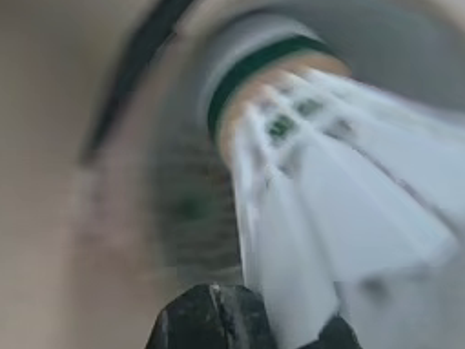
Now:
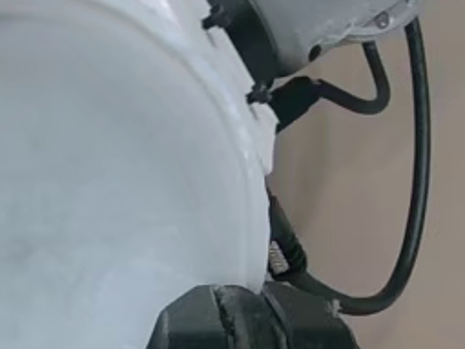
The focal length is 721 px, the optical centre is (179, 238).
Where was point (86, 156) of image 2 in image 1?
out of view
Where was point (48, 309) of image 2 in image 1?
out of view
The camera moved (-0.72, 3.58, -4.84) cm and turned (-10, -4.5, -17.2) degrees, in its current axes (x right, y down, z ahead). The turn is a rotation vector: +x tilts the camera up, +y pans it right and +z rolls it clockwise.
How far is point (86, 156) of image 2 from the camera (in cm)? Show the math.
Match in image 1: out of view, so can't triangulate
Depth ~ 10.5 cm
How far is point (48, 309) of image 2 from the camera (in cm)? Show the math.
Match in image 1: out of view, so can't triangulate
Depth ~ 10.7 cm
